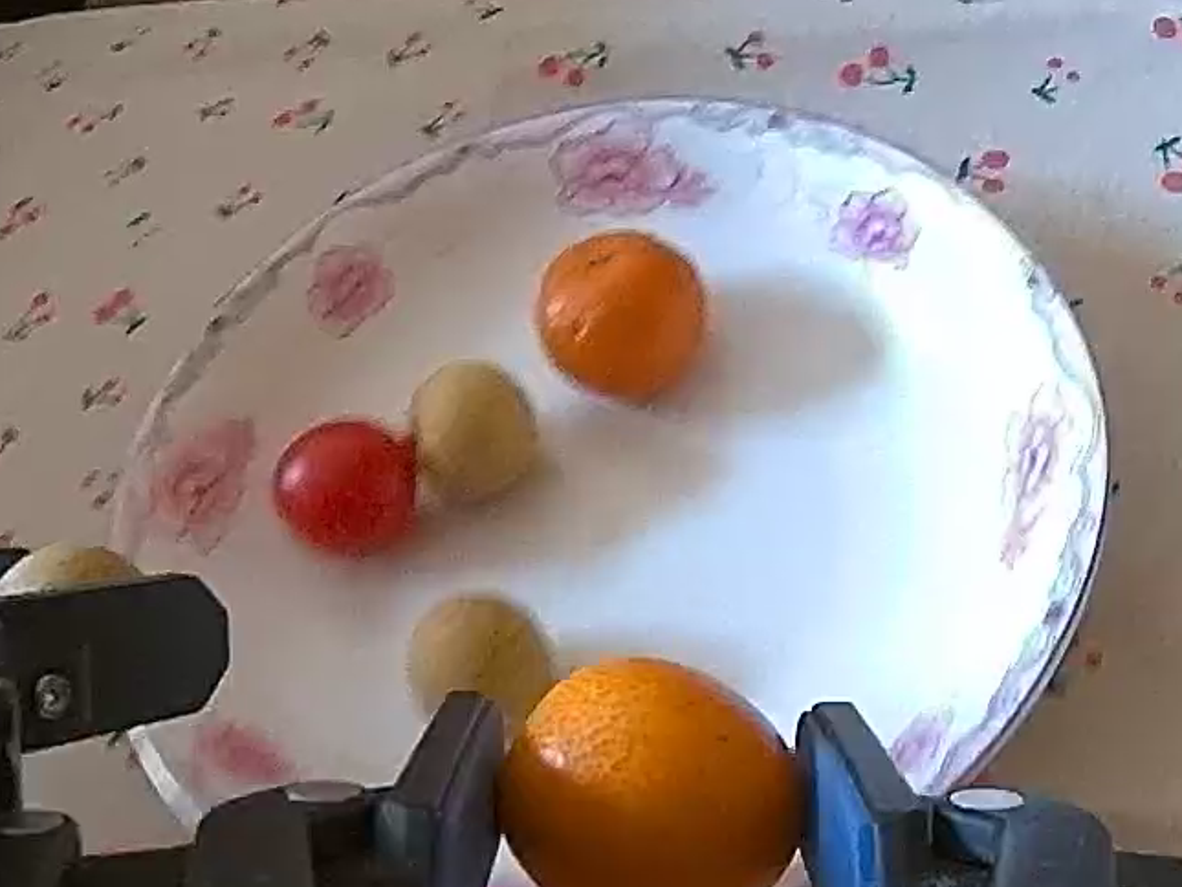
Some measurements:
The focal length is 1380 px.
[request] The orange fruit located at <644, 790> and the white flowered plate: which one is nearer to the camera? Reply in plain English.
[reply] Between the orange fruit located at <644, 790> and the white flowered plate, the one closer to the camera is the orange fruit.
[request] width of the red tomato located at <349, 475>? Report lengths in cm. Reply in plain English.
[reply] The true width of the red tomato located at <349, 475> is 3 centimeters.
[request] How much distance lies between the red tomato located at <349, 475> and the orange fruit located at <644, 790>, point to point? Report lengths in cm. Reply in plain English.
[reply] The real-world distance between the red tomato located at <349, 475> and the orange fruit located at <644, 790> is approximately 14 centimeters.
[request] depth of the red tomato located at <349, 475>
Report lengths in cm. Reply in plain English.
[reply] The red tomato located at <349, 475> lies at roughly 25 centimeters from the camera.
